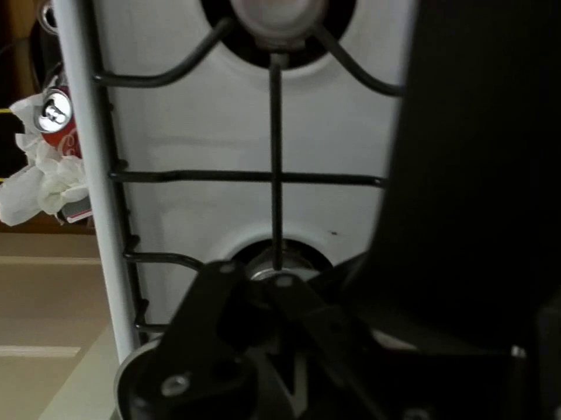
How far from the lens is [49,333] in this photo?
3.201 feet

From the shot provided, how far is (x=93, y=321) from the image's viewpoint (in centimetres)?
101.9

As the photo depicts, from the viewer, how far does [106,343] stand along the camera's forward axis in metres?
0.683

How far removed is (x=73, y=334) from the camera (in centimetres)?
97.2

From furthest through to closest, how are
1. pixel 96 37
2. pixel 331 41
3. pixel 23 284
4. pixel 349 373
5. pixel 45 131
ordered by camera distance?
pixel 23 284 → pixel 45 131 → pixel 96 37 → pixel 331 41 → pixel 349 373

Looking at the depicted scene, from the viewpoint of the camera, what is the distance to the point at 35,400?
0.792m

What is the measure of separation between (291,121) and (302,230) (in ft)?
0.288

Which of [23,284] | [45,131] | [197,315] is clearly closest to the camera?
[197,315]

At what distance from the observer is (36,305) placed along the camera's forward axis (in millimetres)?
1076

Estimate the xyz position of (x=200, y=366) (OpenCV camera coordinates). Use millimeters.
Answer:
(-17, 33, 91)

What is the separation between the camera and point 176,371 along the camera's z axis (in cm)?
9.0

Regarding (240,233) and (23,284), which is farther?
(23,284)

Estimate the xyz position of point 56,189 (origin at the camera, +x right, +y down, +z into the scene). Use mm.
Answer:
(-284, -26, 567)

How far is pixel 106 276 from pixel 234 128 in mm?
153

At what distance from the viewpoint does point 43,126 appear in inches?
20.96

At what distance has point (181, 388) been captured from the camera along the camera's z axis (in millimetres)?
85

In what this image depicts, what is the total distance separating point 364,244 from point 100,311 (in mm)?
893

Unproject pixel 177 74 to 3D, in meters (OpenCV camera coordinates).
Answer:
(-0.061, -0.080, 0.259)

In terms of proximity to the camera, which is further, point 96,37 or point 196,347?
point 96,37

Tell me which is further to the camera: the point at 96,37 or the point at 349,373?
the point at 96,37

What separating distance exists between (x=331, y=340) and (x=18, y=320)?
1.131 metres

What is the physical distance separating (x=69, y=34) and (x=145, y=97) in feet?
0.184
